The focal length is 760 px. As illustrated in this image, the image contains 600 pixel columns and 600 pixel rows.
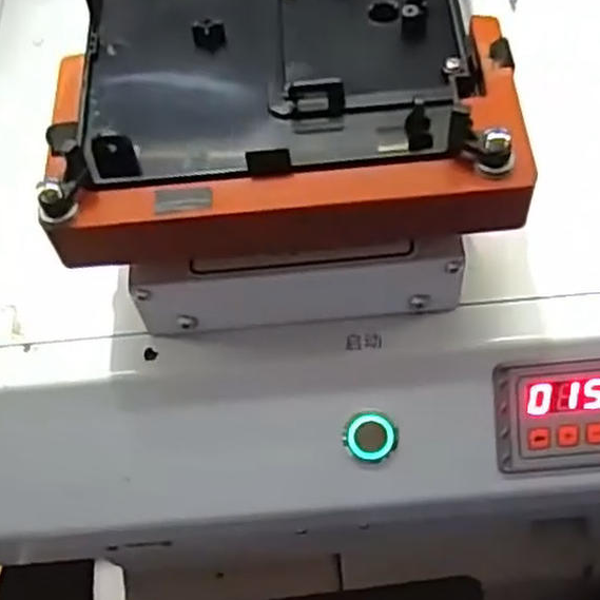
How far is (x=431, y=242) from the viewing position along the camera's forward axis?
0.277 m

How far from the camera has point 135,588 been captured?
0.585m

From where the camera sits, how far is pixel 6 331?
0.309 m

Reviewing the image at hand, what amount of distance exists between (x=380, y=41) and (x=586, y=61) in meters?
0.139

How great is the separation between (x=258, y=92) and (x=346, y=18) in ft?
0.162

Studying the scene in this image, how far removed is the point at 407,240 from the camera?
0.910 ft

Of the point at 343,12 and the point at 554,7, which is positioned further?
the point at 554,7

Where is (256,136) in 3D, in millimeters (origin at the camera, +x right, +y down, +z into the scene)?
(-14, -53, 272)

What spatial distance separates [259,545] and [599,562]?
271mm

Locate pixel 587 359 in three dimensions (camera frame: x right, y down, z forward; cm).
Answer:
(10.9, 2.3, 28.4)

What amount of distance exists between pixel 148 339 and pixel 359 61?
128 millimetres

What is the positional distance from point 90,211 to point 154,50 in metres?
0.075

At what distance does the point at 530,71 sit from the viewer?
37.8 centimetres

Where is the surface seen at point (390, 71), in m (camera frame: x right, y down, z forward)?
(0.033, -0.079, 0.286)

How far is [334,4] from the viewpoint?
0.310 metres

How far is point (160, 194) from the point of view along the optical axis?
25.7cm

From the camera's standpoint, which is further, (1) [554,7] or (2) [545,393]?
(1) [554,7]

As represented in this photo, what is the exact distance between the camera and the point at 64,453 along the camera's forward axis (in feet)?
0.970

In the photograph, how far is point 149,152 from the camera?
268mm

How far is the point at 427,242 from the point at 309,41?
87 millimetres

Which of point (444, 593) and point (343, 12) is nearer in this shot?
point (343, 12)
